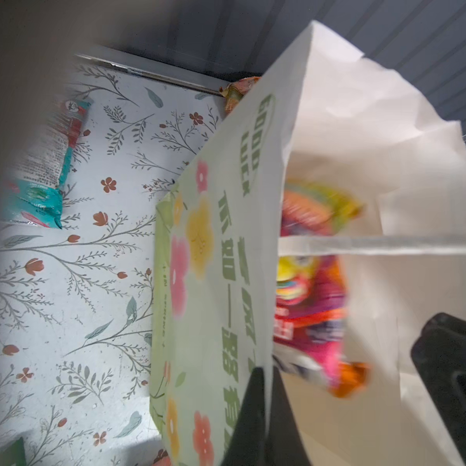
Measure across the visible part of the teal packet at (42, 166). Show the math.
Actual size ≈ 12.2 cm
Endpoints: (29, 223), (57, 103)
Size in pixels = √((57 - 29)² + (223 - 103)²) = 123 px
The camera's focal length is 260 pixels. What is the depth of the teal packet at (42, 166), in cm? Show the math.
Distance from the camera = focal length · actual size / size in pixels = 260 · 12.2 / 123 = 25.8 cm
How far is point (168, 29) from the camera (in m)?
0.342
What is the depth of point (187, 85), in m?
0.382
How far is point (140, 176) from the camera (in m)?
0.327
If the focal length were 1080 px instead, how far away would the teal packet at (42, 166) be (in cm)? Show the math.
Distance from the camera = focal length · actual size / size in pixels = 1080 · 12.2 / 123 = 107.1 cm
